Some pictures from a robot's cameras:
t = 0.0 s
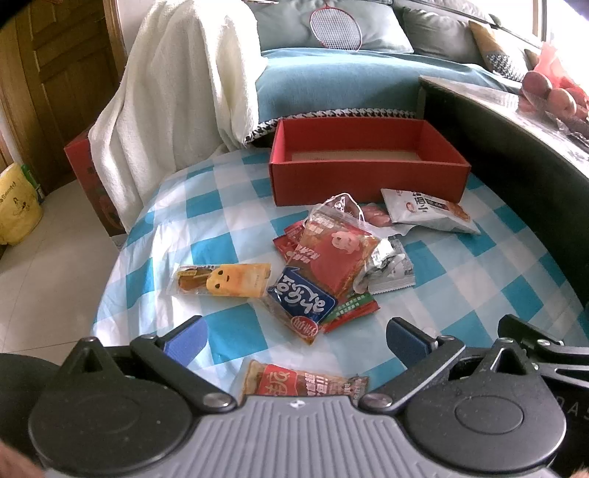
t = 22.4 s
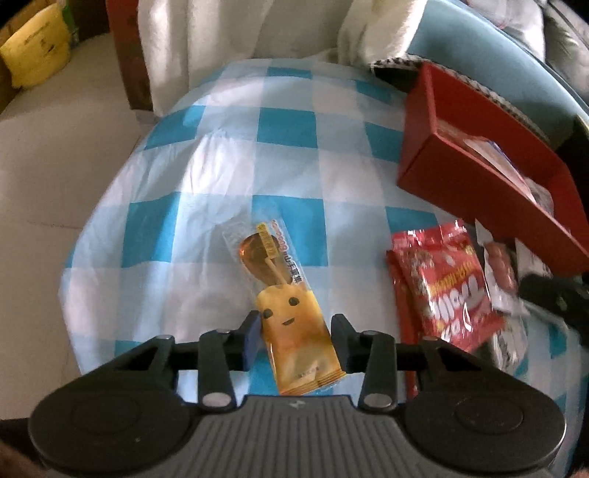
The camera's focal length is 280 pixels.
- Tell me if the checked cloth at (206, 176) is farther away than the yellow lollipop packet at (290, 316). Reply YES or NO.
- YES
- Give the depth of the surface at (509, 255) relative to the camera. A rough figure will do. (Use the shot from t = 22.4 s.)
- About 0.22 m
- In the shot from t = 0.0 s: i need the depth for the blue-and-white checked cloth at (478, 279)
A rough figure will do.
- About 0.28 m
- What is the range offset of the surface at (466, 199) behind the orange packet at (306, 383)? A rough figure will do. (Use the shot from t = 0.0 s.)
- About 0.15 m
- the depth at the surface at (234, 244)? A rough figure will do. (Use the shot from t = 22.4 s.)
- About 0.18 m
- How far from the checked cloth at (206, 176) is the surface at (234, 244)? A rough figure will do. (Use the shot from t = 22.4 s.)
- About 0.06 m
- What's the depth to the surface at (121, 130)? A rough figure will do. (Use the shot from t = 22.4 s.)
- About 0.59 m
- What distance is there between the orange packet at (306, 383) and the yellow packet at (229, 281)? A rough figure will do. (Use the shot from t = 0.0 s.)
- About 0.13 m
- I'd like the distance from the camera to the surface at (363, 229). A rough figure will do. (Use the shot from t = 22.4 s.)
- About 0.21 m
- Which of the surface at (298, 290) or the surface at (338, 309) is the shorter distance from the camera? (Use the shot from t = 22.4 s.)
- The surface at (298, 290)
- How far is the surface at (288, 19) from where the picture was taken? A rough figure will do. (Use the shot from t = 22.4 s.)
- About 0.24 m
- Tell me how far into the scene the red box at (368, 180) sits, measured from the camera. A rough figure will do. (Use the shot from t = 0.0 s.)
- About 0.34 m
